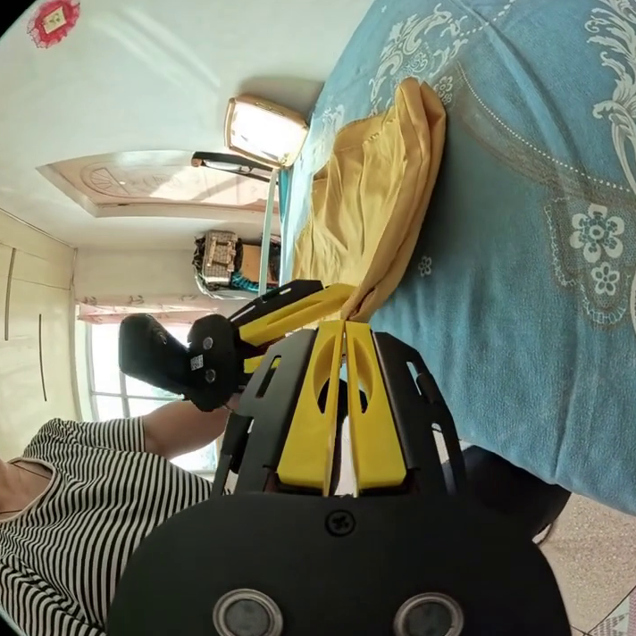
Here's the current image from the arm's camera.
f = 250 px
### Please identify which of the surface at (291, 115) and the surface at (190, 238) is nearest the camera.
the surface at (291, 115)

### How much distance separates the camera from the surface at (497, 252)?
around 15 centimeters

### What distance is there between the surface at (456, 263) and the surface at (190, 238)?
around 288 centimeters

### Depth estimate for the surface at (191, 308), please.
around 284 centimeters

